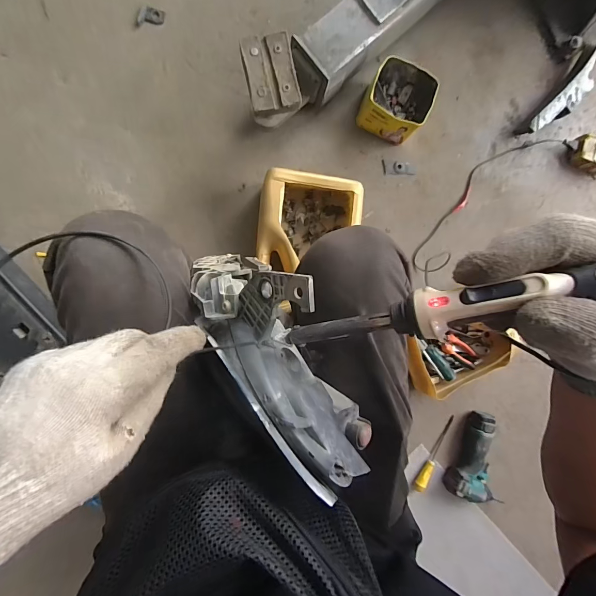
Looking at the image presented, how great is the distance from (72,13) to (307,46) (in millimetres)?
474

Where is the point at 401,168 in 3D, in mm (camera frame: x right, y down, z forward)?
(245, -306, 792)

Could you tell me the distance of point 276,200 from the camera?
642mm

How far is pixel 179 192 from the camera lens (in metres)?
0.72

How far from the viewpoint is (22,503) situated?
16.8 cm

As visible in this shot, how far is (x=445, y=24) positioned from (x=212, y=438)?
3.399ft

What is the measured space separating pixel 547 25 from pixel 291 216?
81.0cm

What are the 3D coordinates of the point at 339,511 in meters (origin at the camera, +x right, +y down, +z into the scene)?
(0.032, 0.164, 0.258)

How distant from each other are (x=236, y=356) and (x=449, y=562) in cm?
95.3

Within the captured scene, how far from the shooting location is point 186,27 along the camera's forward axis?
705 mm

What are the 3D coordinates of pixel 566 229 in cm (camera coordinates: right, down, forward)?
(12.6, -3.2, 15.8)

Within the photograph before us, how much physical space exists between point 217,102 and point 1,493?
29.48 inches

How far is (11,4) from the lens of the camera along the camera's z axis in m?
0.65

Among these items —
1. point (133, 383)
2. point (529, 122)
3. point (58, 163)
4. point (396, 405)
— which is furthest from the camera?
point (529, 122)

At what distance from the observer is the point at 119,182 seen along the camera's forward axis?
695mm

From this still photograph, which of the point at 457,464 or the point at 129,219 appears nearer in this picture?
the point at 129,219

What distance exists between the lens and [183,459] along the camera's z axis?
0.981ft

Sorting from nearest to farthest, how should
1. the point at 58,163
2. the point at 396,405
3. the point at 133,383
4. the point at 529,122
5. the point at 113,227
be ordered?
the point at 133,383 → the point at 113,227 → the point at 396,405 → the point at 58,163 → the point at 529,122

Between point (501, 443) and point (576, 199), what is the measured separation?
664mm

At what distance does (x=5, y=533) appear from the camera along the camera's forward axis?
0.17m

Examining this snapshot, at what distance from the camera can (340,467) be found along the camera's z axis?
21.8cm

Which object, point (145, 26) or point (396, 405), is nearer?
point (396, 405)

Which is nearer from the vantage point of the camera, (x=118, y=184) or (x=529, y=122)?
(x=118, y=184)
